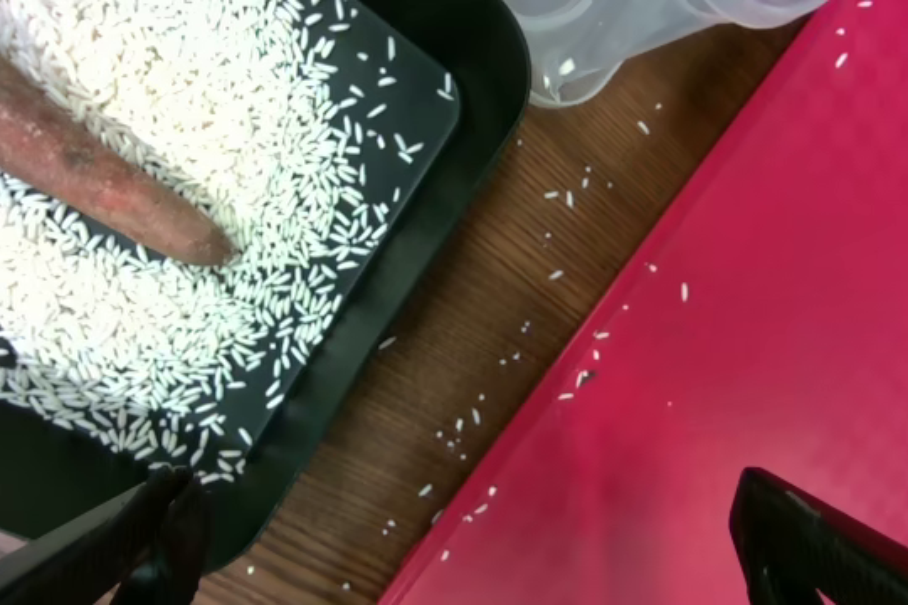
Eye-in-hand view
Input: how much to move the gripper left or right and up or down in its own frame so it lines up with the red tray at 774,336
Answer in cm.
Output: Move 13.5 centimeters right and 4.7 centimeters down.
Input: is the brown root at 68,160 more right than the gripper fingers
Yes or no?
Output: no
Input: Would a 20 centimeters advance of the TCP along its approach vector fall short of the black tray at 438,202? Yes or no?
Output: no
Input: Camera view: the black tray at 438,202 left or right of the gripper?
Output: Left, I think.
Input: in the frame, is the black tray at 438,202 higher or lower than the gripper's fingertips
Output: The black tray at 438,202 is higher in the frame.
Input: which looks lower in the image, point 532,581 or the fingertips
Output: Point 532,581 is lower in the image.
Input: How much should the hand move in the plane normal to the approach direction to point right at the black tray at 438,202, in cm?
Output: You'd move 1.0 centimeters left and 2.4 centimeters up.
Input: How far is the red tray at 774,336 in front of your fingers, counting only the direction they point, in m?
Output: The red tray at 774,336: 0.140 meters.
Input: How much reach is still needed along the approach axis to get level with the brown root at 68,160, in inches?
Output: It's 2.9 inches.
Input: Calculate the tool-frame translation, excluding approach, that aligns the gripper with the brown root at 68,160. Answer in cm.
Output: Go 10.6 centimeters left and 4.4 centimeters up.
